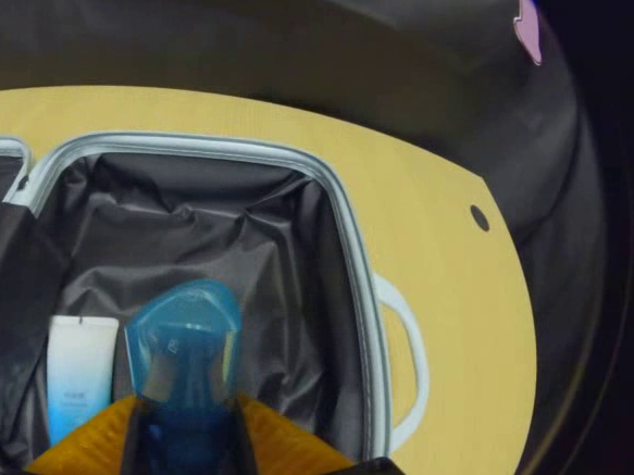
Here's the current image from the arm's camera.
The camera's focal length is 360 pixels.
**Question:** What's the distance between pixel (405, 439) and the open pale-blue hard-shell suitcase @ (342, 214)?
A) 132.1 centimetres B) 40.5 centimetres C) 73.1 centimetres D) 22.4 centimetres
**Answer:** D

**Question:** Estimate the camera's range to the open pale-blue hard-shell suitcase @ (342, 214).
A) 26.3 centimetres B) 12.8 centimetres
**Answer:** A

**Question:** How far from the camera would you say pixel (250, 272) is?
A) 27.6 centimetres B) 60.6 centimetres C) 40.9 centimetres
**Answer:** A

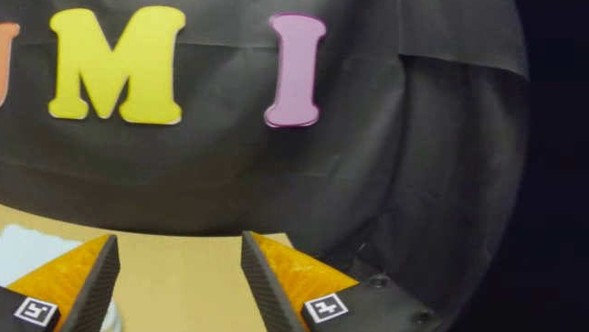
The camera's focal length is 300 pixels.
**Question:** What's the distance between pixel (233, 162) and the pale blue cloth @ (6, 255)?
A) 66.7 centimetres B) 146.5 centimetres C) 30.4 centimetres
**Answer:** A

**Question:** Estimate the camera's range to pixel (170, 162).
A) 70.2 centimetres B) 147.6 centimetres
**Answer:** A

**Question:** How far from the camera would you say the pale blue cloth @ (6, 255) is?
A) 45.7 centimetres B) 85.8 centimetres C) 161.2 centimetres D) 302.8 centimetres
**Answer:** A

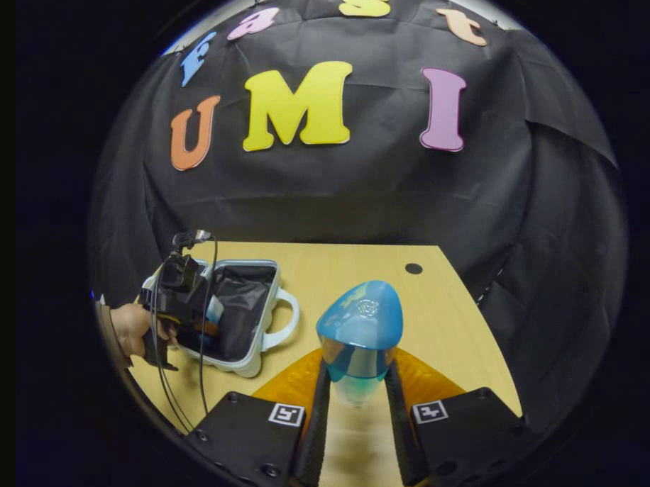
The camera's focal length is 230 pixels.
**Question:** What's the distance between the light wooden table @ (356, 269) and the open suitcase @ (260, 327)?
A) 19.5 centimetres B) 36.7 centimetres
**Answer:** B

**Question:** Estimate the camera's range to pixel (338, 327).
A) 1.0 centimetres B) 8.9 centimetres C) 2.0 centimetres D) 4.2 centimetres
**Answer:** B

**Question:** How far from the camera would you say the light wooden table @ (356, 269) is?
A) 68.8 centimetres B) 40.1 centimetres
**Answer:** A

